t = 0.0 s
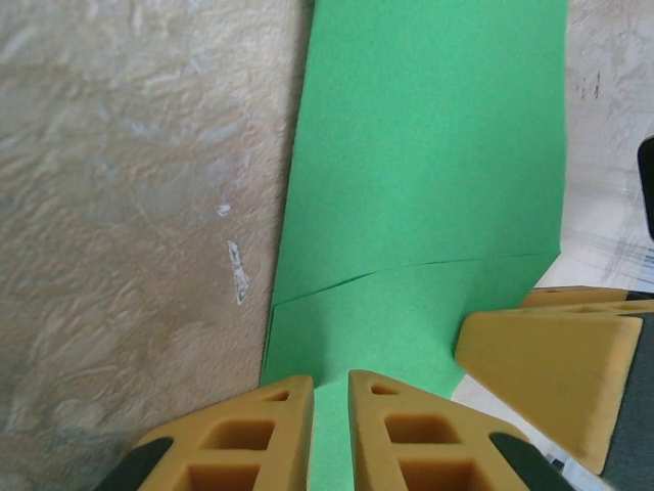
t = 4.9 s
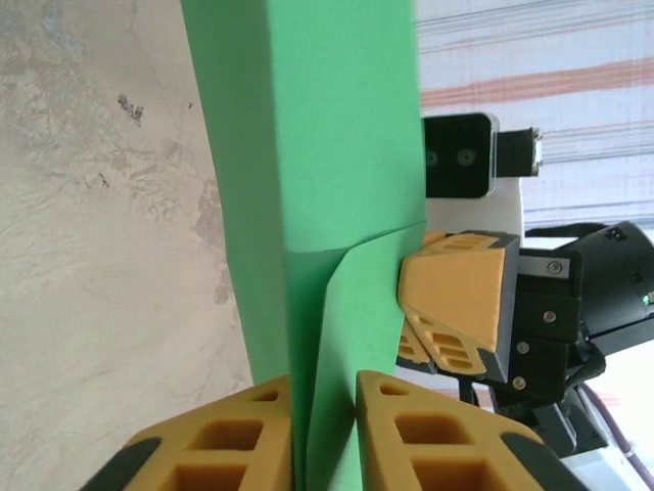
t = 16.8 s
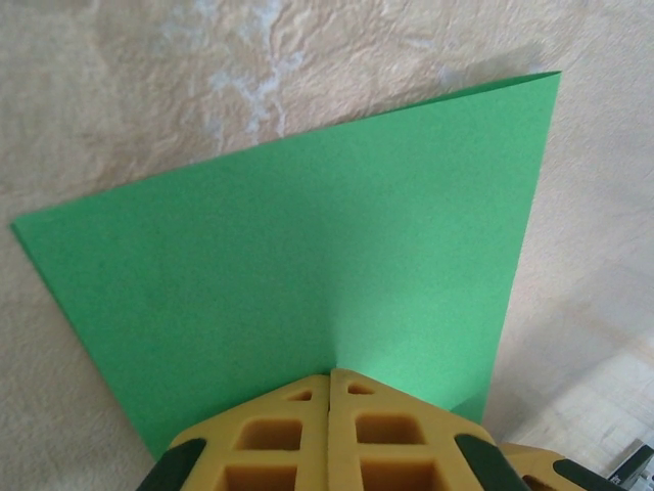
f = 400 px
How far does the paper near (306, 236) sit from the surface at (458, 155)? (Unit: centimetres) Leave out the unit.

3.6

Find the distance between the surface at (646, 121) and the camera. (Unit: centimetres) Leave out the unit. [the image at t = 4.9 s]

58.0

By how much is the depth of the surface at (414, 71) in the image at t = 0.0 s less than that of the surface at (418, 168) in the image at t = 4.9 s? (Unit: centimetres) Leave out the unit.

5.1

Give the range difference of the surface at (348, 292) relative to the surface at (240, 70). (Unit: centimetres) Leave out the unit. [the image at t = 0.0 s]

3.3

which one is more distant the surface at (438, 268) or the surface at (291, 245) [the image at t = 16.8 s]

surface at (438, 268)

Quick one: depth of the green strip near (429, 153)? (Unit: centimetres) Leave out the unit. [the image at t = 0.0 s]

9.8

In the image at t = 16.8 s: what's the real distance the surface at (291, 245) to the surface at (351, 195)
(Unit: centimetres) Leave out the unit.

1.4

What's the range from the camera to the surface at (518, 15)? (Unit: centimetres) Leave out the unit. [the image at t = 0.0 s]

10.6

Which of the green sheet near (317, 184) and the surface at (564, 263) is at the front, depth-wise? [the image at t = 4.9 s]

green sheet near (317, 184)

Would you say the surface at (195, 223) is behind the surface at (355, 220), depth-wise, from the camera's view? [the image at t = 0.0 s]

no

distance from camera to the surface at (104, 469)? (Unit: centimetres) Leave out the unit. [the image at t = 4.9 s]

5.6

